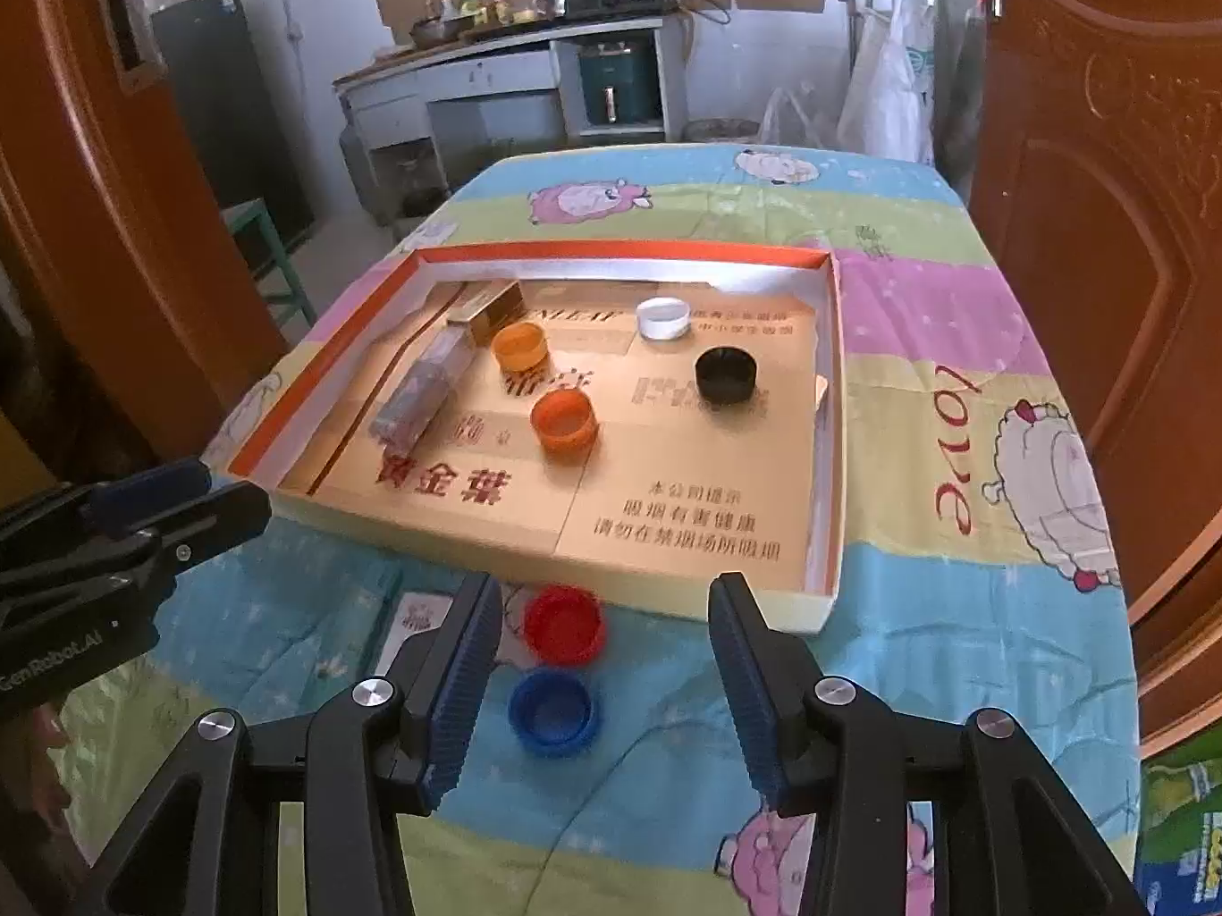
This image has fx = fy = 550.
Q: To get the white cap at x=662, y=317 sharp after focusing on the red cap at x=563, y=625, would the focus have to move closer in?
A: No
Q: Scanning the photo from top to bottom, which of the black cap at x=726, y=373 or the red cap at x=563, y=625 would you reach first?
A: The black cap
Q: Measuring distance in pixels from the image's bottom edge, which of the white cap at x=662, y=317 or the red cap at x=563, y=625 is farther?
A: The white cap
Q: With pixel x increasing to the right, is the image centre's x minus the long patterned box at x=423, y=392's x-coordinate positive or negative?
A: Positive
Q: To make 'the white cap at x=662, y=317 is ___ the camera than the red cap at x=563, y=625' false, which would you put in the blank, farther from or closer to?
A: Closer to
